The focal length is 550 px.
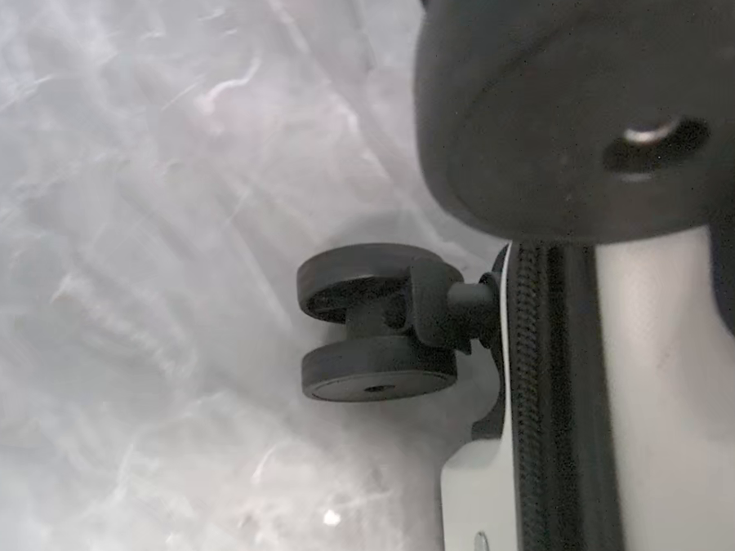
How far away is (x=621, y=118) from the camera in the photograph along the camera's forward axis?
0.200 feet

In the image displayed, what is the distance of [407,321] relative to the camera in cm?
17.3

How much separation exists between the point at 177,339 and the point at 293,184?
7.8cm

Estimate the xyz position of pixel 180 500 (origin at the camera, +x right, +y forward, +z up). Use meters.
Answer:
(-0.067, 0.208, -0.078)

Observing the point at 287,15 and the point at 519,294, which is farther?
the point at 287,15

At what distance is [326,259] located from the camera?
18.5 centimetres

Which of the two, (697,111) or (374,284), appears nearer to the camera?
(697,111)

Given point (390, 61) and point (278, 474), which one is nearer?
point (278, 474)

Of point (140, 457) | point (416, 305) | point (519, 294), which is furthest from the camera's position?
point (140, 457)

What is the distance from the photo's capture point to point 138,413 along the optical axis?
21.7 centimetres

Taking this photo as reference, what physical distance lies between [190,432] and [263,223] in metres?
0.084

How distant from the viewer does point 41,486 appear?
0.206 meters

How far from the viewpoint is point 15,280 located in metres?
0.229

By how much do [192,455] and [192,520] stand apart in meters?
0.022

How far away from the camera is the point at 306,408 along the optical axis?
224mm

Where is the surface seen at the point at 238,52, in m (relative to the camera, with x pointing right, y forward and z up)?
(-0.053, 0.273, 0.089)

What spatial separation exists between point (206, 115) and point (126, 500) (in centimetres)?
14.9

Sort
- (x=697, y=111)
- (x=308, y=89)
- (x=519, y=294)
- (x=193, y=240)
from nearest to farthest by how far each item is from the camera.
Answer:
(x=697, y=111)
(x=519, y=294)
(x=193, y=240)
(x=308, y=89)

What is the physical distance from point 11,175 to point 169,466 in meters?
0.118

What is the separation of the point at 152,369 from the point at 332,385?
0.256ft

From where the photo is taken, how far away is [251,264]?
0.792 feet

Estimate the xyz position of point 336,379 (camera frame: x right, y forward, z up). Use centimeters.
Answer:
(-0.9, 17.8, -3.2)

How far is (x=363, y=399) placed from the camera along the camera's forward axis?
21.1 centimetres
